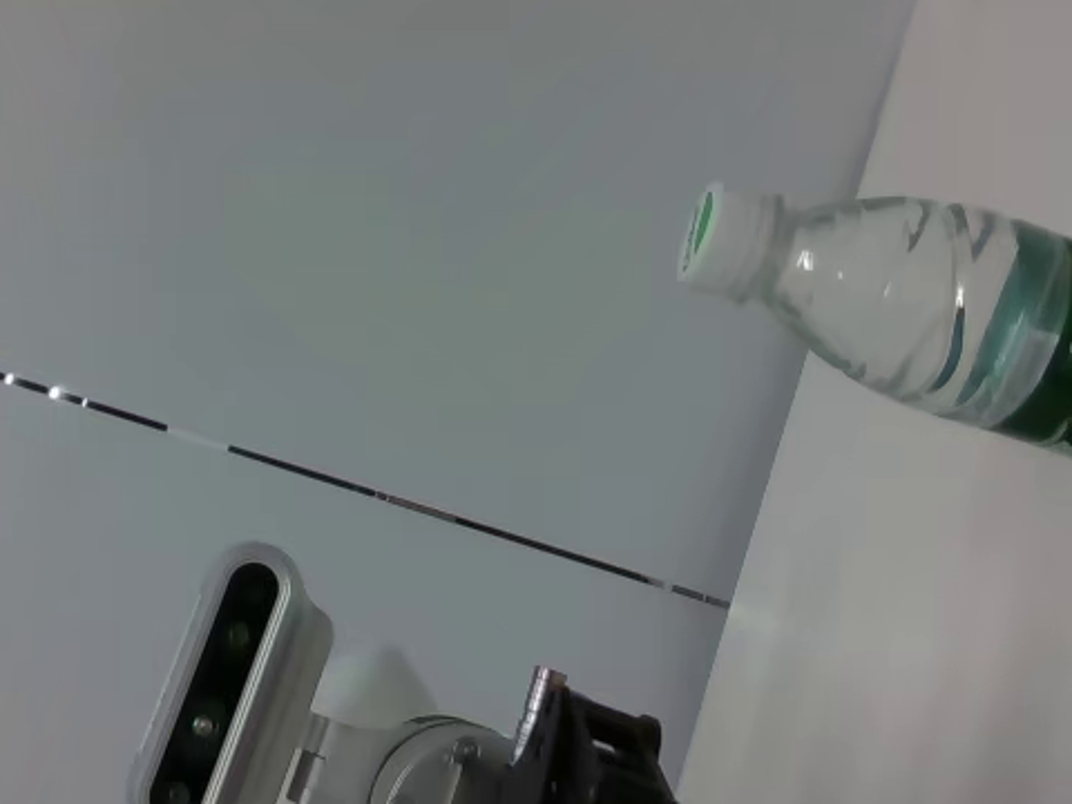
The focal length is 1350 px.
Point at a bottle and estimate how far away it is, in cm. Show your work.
Location: (943, 304)
Endpoints: (871, 387), (923, 202)
Size in the image = √((923 − 871)² + (387 − 202)²) = 192 px
Real size ≈ 5.4 cm
Depth = focal length × real size ÷ size in the image = 1350 × 5.4 ÷ 192 = 38.0 cm
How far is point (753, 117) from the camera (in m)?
0.824
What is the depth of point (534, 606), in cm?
82.9
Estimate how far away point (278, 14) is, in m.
0.813
